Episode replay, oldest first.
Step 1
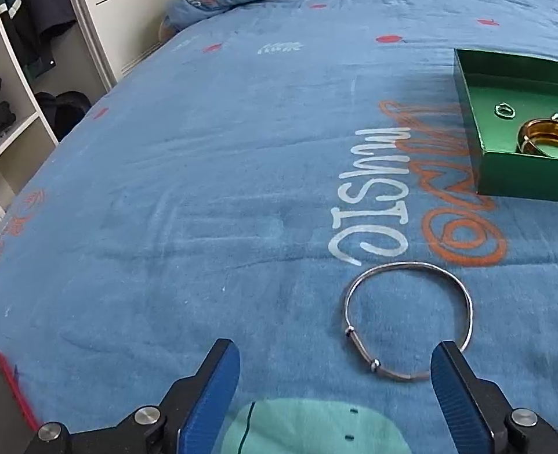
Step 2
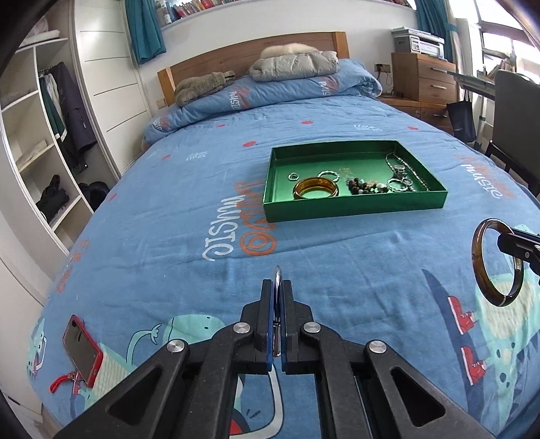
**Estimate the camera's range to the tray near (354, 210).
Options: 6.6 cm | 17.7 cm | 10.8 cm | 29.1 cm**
29.1 cm

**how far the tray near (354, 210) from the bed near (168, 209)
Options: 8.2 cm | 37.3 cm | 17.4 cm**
37.3 cm

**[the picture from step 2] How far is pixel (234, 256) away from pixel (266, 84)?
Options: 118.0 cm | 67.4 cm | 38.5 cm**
118.0 cm

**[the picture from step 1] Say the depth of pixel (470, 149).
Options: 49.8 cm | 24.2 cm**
24.2 cm

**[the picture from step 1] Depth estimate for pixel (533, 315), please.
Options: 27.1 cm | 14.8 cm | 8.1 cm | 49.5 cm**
14.8 cm

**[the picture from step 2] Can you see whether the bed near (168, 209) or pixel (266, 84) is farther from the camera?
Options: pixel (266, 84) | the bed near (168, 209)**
pixel (266, 84)

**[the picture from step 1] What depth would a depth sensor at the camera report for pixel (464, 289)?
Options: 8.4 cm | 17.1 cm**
17.1 cm

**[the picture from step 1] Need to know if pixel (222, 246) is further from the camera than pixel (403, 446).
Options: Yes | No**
Yes

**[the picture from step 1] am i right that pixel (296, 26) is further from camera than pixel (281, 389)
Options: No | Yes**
Yes

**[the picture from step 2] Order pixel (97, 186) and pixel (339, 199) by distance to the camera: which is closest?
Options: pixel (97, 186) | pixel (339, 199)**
pixel (339, 199)

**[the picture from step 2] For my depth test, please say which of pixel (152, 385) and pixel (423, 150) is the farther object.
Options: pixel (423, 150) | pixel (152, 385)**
pixel (423, 150)

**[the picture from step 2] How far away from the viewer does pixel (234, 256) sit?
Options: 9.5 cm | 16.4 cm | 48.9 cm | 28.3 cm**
28.3 cm

